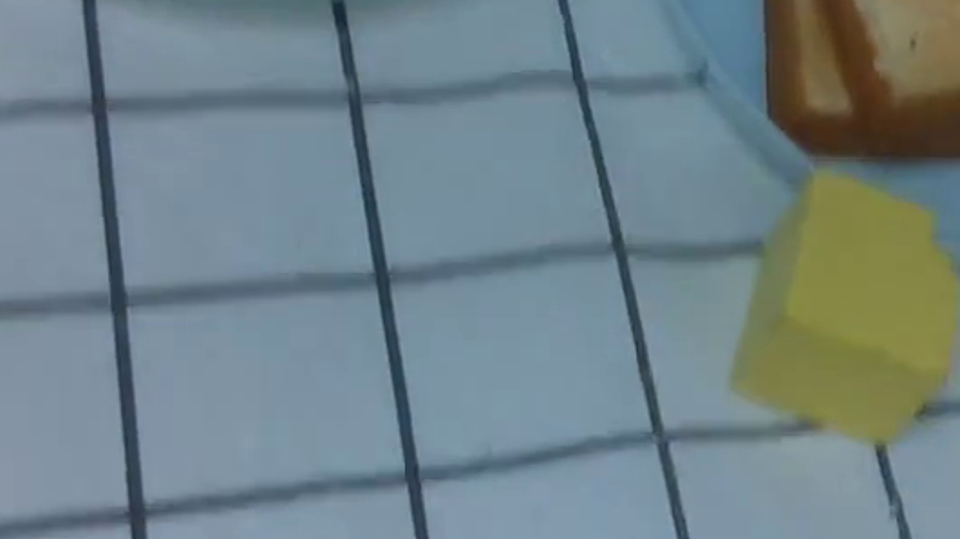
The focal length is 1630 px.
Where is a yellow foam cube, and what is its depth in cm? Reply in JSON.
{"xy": [850, 326], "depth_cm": 30.3}
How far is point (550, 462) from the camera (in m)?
0.31
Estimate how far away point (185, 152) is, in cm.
31.4
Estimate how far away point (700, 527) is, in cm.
31.5
